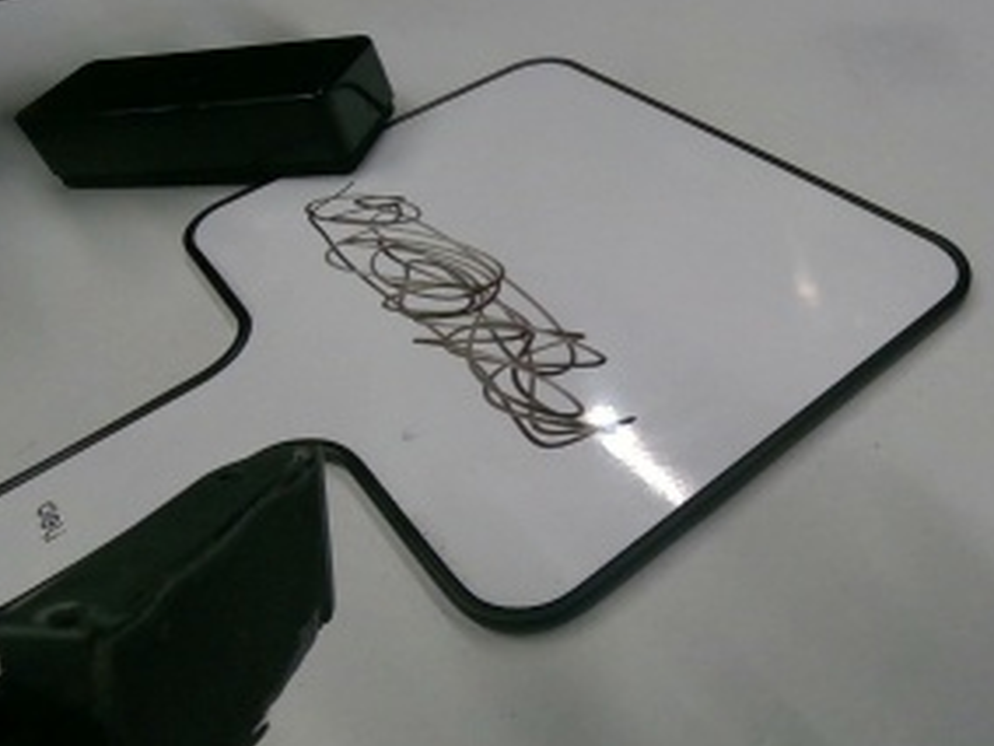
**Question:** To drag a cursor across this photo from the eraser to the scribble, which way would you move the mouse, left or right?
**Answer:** right

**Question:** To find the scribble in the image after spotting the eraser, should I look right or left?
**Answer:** right

